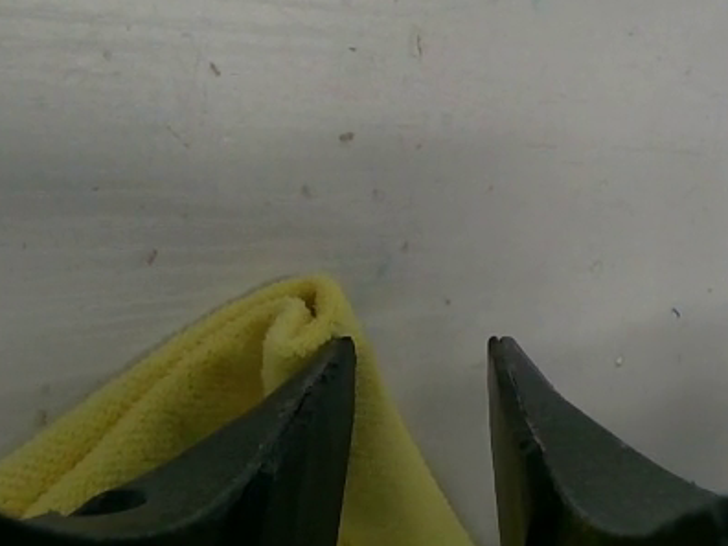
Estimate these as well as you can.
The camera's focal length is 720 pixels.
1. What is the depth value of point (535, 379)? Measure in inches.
4.5 in
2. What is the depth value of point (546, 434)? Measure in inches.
3.6 in
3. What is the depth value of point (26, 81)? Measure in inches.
5.3 in
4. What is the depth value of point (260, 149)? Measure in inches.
6.2 in
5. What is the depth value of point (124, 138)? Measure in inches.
5.7 in
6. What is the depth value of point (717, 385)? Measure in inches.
10.2 in
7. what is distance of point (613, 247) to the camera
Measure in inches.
8.5 in
